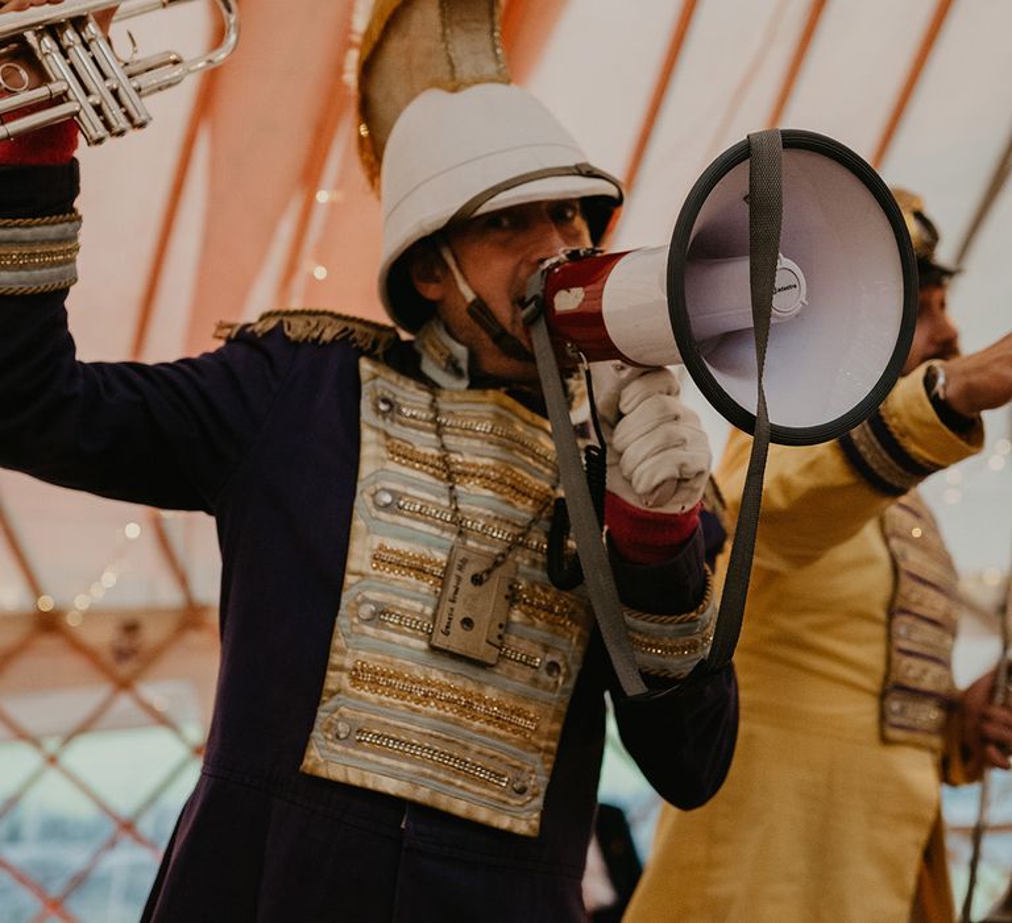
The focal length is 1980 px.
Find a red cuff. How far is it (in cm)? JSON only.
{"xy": [647, 530], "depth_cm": 180.7}
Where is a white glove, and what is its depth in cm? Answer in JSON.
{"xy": [650, 438], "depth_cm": 176.1}
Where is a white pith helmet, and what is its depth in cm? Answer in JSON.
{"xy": [475, 173], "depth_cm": 192.9}
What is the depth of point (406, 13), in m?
2.102
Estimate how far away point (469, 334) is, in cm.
198.5
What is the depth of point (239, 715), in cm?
179.6
